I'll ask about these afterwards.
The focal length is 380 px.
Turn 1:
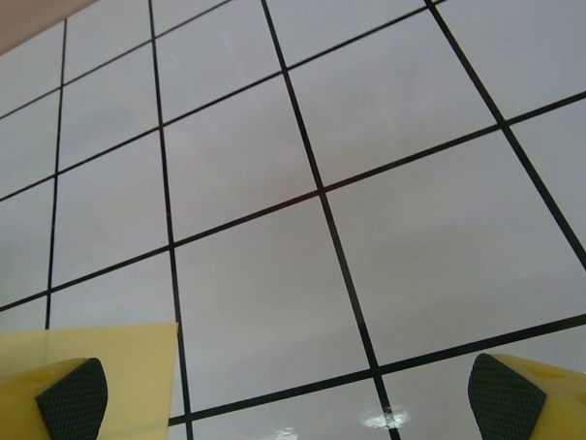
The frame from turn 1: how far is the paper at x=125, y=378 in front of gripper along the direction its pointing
0.091 m
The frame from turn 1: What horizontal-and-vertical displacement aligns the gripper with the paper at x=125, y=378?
0.090 m to the left / 0.098 m down
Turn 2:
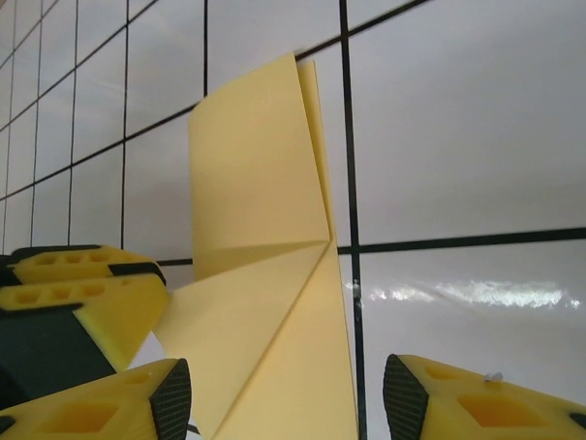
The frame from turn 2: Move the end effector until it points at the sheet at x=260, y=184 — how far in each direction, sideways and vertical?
0.013 m to the left / 0.005 m up
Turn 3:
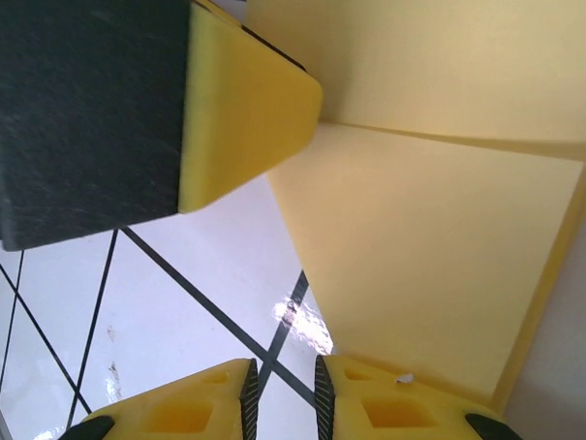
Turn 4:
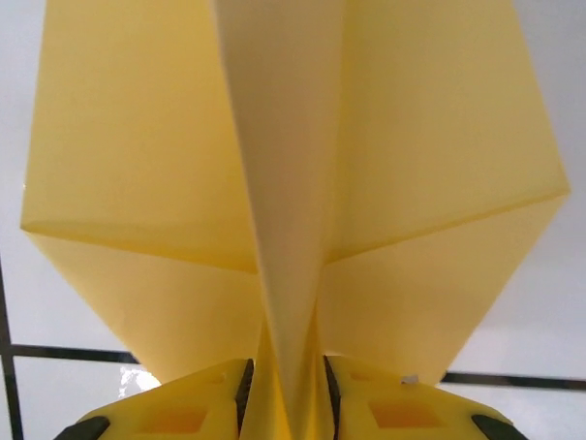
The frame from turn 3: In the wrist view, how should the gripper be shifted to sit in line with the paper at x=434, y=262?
0.033 m to the right / 0.028 m up
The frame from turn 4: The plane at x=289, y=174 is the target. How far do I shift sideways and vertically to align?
0.000 m to the right / 0.044 m up
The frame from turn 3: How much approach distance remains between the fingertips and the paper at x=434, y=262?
0.008 m
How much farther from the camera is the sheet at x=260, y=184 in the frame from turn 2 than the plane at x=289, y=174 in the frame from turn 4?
0.112 m
